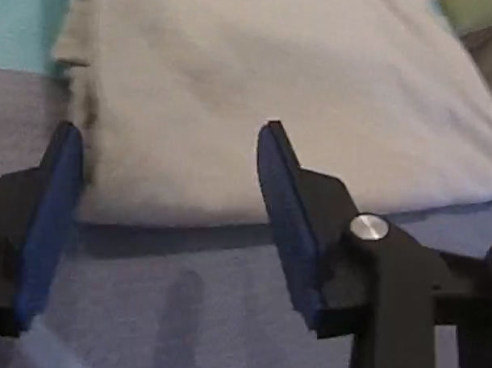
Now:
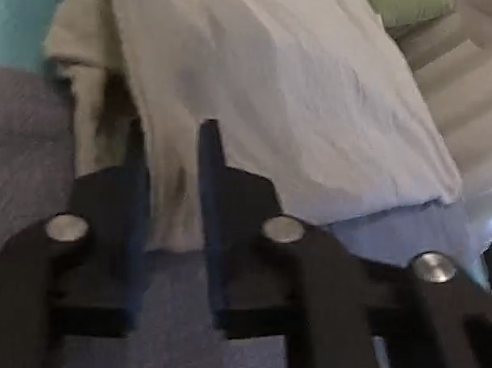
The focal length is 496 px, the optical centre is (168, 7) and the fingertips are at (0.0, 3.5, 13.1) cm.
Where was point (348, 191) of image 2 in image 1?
[389, 189]
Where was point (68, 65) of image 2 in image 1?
[70, 67]
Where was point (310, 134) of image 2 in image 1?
[348, 132]
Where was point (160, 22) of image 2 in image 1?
[153, 26]
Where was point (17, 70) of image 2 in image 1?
[27, 72]
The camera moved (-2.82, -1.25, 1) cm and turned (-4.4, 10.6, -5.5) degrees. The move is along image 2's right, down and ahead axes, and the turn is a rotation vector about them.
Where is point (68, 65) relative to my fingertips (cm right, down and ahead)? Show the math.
Match in image 1: (70, 67)
Lens distortion: small
Without the rotation = (70, 67) rotated by (4.4, -10.6, 5.5) degrees = (-33, 16)
Parallax in x = -33 - 68 = -101 px
Pixels from centre = -33 - 168 = -201 px
Depth = (focal length * move right - pixels from centre * move ahead) / parallax = (496 * (-2.82) - (-201) * 1) / (-101) = (-1398.72 - (-201)) / (-101) = -1197.72 / (-101) = 11.9 cm
Right of the camera = (x - centre x) * depth / focal length = (68 - 168) * 11.9 / 496 = -2.4 cm
Down from the camera = (y - centre y) * depth / focal length = (65 - 7) * 11.9 / 496 = 1.4 cm
From the fingertips = (right, down, depth) - fingertips = (-2.4, 1.4, 11.9) - (0.0, 3.5, 13.1) = (-2.4, -2.1, -1.2) cm
Would the fingertips close on that exact spot? no
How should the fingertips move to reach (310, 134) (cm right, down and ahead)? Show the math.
Match in image 1: (348, 132)
Lens distortion: significant, but it mostly cancels in the depth
Without the rotation = (348, 132) rotated by (4.4, -10.6, 5.5) degrees = (238, 99)
Parallax in x = 238 - 310 = -72 px
Pixels from centre = 238 - 168 = 70 px
Depth = (focal length * move right - pixels from centre * move ahead) / parallax = (496 * (-2.82) - 70 * 1) / (-72) = (-1398.72 - 70) / (-72) = -1468.72 / (-72) = 20.4 cm
Right of the camera: about 6.2 cm
Down from the camera: about 5.5 cm
From the fingertips = (right, down, depth) - fingertips = (6.2, 5.5, 20.4) - (0.0, 3.5, 13.1) = (6.2, 2.0, 7.3) cm
Would the fingertips close on that exact spot? no
